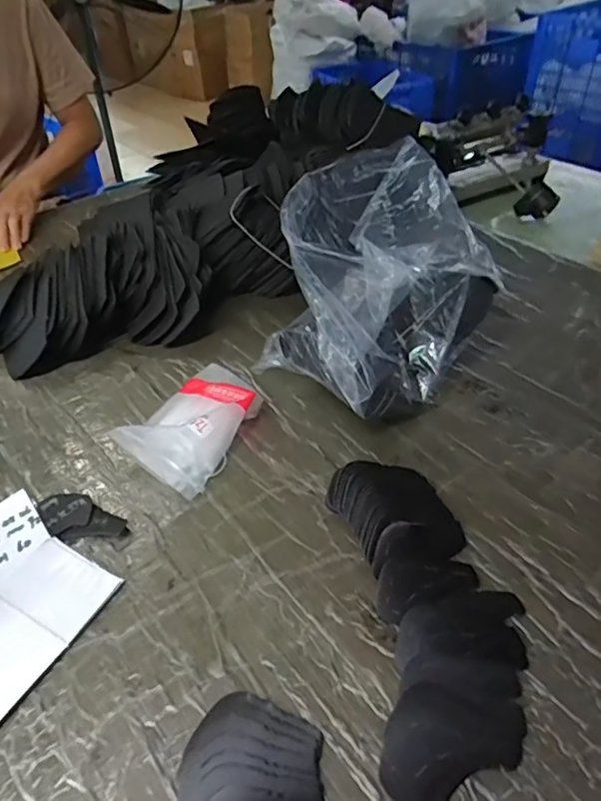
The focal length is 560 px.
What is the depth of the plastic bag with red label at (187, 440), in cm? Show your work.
Opposite edges: (230, 370), (148, 472)
Physical size ≈ 14.5 cm
Apparent size = √((230 - 148)² + (472 - 370)²) = 131 px
Distance = focal length · physical size / apparent size = 560 · 14.5 / 131 = 62.0 cm
